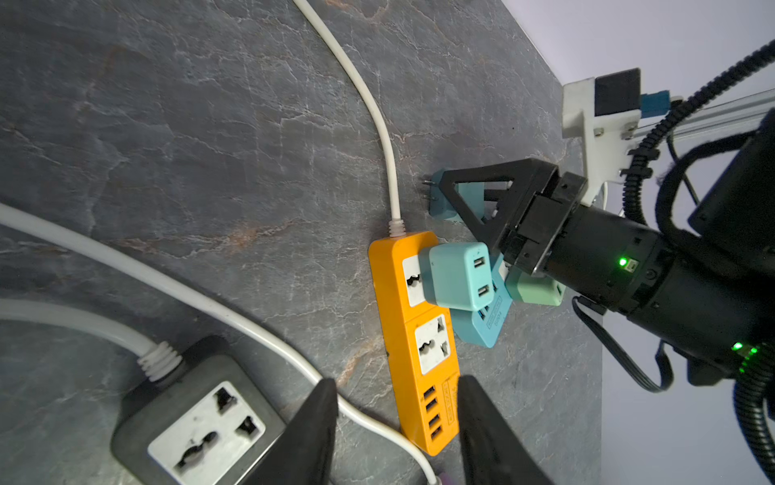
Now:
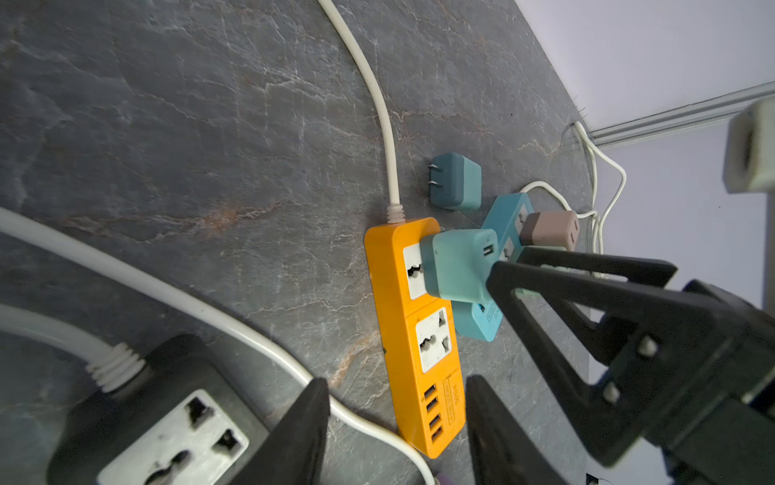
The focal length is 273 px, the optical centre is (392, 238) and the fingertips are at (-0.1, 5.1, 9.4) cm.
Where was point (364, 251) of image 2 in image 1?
[368, 263]
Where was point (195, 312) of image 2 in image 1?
[222, 316]
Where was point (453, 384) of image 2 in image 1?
[452, 387]
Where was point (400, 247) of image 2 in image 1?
[400, 259]
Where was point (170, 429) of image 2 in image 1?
[202, 413]
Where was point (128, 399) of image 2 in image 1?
[169, 388]
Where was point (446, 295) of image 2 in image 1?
[442, 303]
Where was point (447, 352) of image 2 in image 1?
[446, 356]
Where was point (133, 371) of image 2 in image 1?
[173, 365]
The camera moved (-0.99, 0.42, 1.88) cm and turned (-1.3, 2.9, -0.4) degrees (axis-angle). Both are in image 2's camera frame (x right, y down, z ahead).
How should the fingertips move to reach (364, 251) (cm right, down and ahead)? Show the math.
In image 1: (368, 263)
Lens distortion: small
Without the rotation = (368, 263) rotated by (1.3, -2.9, 0.4) degrees = (354, 257)
Shift in x = 354 - 364 = -10 px
Pixels from centre = 354 - 392 = -38 px
Depth = (focal length × move right - pixels from centre × move ahead) / shift = (273 × (-0.99) - (-38) × 1.88) / (-10) = (-270.27 - (-71.44)) / (-10) = -198.83 / (-10) = 19.9 cm
Right of the camera = (x - centre x) × depth / focal length = (364 - 392) × 19.9 / 273 = -2.0 cm
Down from the camera = (y - centre y) × depth / focal length = (251 - 238) × 19.9 / 273 = 0.9 cm
Offset = (right, down, depth) - fingertips = (-2.0, 0.9, 19.9) - (-0.1, 5.1, 9.4) = (-1.9, -4.2, 10.5) cm
Between the fingers? no
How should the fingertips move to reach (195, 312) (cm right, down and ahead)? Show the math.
In image 1: (222, 316)
Lens distortion: small
Without the rotation = (222, 316) rotated by (1.3, -2.9, 0.4) degrees = (203, 311)
Shift in x = 203 - 195 = 8 px, too small to triangulate
Depth by eye ≈ 12.5 cm
Right of the camera ≈ -9.0 cm
Down from the camera ≈ 3.2 cm
Offset = (right, down, depth) - fingertips = (-9.0, 3.2, 12.5) - (-0.1, 5.1, 9.4) = (-8.9, -1.9, 3.1) cm
Between the fingers? no
